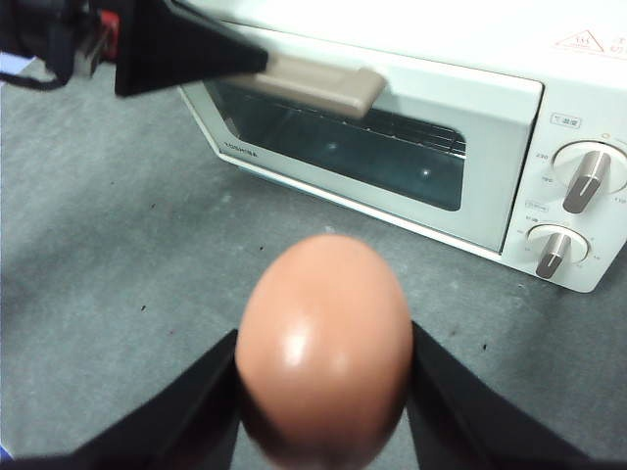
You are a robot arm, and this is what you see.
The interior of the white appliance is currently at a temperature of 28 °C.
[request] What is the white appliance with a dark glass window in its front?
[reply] A toaster oven
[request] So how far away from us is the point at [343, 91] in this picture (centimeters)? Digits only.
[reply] 24.2
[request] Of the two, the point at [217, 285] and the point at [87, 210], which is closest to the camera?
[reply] point at [217, 285]
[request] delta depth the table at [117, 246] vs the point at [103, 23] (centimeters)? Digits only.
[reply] 24.7
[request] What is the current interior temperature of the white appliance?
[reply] 28 °C
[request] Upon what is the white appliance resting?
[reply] On a dark grey surface
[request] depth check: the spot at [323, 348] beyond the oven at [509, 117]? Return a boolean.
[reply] false
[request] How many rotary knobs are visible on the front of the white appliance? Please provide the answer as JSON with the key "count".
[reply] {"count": 2}
